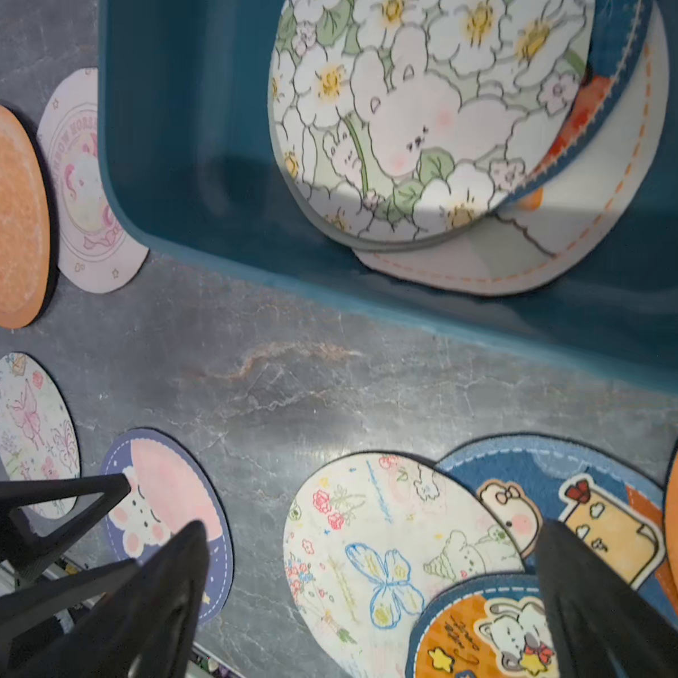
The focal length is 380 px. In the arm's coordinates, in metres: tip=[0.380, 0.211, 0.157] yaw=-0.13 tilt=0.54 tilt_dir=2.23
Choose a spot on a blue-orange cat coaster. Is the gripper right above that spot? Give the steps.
Blue-orange cat coaster: pixel (539, 478)
Going straight down, the gripper lands at: (464, 402)
Offset right in the picture ≈ 0.042 m
Offset up in the picture ≈ -0.037 m
Picture right, in the arm's axes = (cos(yaw), sin(yaw)) = (cos(-0.13), sin(-0.13)) = (0.992, -0.130)
Picture up, in the arm's axes = (-sin(yaw), cos(yaw)) = (0.130, 0.992)
Move = offset right * picture right + offset up * picture up = 0.042 * (0.992, -0.130) + (-0.037) * (0.130, 0.992) = (0.037, -0.042) m
Goal = tip + move = (0.380, 0.211) + (0.037, -0.042) = (0.417, 0.169) m
Distance to move = sqrt(0.037^2 + (-0.042)^2) = 0.056 m
Lined up (within 0.02 m)? 0.056 >= 0.02, so no
